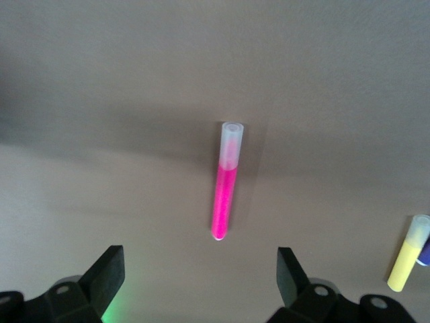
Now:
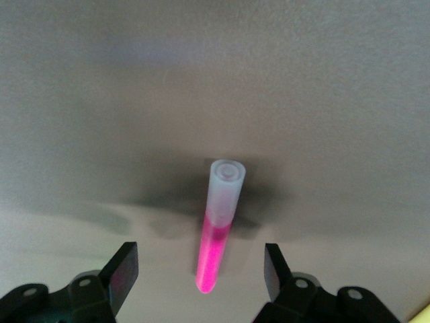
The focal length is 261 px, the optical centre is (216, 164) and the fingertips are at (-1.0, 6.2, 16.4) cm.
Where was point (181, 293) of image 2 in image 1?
[197, 243]
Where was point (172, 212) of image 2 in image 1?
[182, 160]
